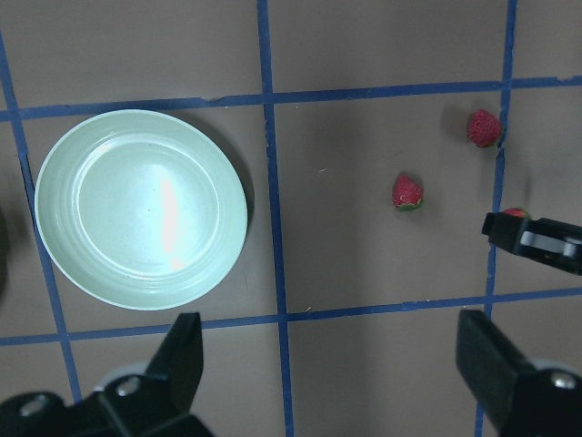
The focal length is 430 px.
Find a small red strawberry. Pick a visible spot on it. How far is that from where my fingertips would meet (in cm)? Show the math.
Where the fingertips would meet: at (328, 320), depth ≈ 15.9 cm
Small red strawberry: at (484, 129), depth ≈ 41.1 cm
Ahead = object depth - fingertip depth = 41.1 - 15.9 = 25.2 cm
Right of the fingertips ≈ 16.8 cm
Down from the fingertips ≈ -12.3 cm
Straight-line distance = √(ahead² + right² + down²) = √(25.2² + 16.8² + (-12.3)²) = 32.7 cm
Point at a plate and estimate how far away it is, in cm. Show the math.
Location: (140, 205)
Edges: (35, 209), (245, 209)
Span in the image = 245 - 35 = 210 px
True span ≈ 19.8 cm
Distance from the camera = focal length · true span / span in the image = 430 · 19.8 / 210 = 40.5 cm
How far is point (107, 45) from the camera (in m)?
0.390
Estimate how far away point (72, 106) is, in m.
0.402
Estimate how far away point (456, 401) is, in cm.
52.9
